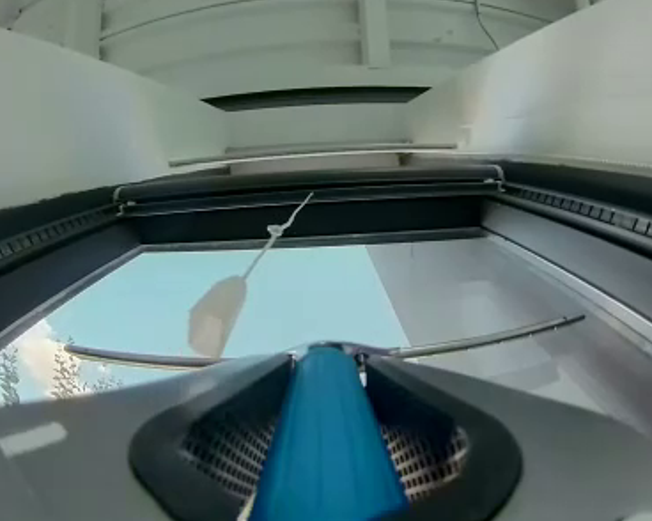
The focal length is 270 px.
From where the picture was taken, the point at (488,146) is about 20 inches away.
Along the camera's viewing axis, the point at (535,256) is 12 inches out.
Between the point at (440,227) and the point at (169,116), the nearer to the camera turns out to be the point at (440,227).
Seen from the camera, the point at (217,87) lies at a depth of 41 inches.
The photo places the point at (89,179) at a depth of 14 inches.
The camera is separated from the point at (358,190) by 15 inches.
The 3D distance between the point at (440,227) and the point at (89,179) comes to 24 inches.
